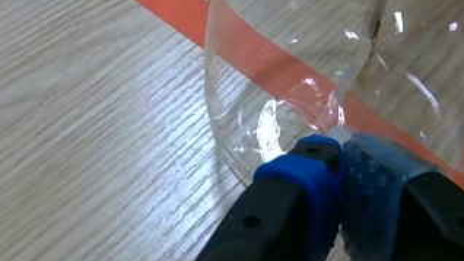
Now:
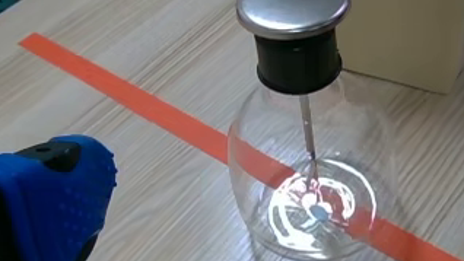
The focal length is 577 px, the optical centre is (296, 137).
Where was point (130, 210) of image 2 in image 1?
out of view
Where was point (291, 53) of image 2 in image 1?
out of view
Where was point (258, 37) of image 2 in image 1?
out of view
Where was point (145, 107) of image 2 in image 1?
out of view
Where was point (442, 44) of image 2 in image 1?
out of view
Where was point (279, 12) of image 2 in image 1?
out of view
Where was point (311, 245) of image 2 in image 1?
hidden
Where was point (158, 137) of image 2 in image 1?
out of view
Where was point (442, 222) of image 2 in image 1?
out of view
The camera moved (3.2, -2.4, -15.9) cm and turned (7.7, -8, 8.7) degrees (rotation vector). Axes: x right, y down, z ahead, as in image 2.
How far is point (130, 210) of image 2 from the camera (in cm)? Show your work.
In image 1: out of view, so can't triangulate
Depth ≈ 37.5 cm
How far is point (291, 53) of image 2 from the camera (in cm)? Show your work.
In image 1: out of view, so can't triangulate
Depth ≈ 24.6 cm
